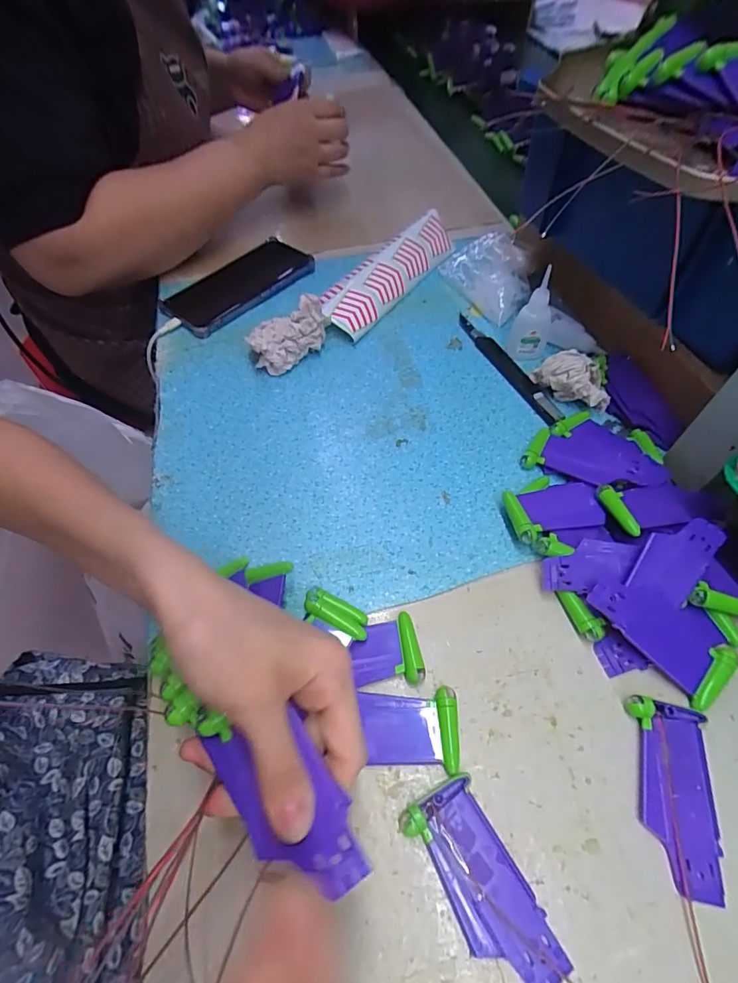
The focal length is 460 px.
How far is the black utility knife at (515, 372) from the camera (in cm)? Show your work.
Edge pixels: (459, 314), (557, 421)
Real size across the line of sight: about 13.7 cm
Apparent size = sqrt((557 - 459)^2 + (421 - 314)^2) = 145 px
Depth = focal length * real size / apparent size = 460 * 13.7 / 145 = 43.5 cm
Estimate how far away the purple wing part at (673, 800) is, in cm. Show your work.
Edge pixels: (663, 701), (689, 899)
Real size across the line of sight: about 10.8 cm
Apparent size = sqrt((689 - 663)^2 + (899 - 701)^2) = 200 px
Depth = focal length * real size / apparent size = 460 * 10.8 / 200 = 24.8 cm
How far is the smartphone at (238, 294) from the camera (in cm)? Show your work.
Edge pixels: (180, 322), (303, 251)
Real size across the line of sight: about 16.2 cm
Apparent size = sqrt((303 - 180)^2 + (322 - 251)^2) = 142 px
Depth = focal length * real size / apparent size = 460 * 16.2 / 142 = 52.5 cm
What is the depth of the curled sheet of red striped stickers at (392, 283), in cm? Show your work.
Edge pixels: (331, 323), (445, 229)
Real size across the line of sight: about 16.6 cm
Apparent size = sqrt((445 - 331)^2 + (323 - 229)^2) = 148 px
Depth = focal length * real size / apparent size = 460 * 16.6 / 148 = 51.6 cm
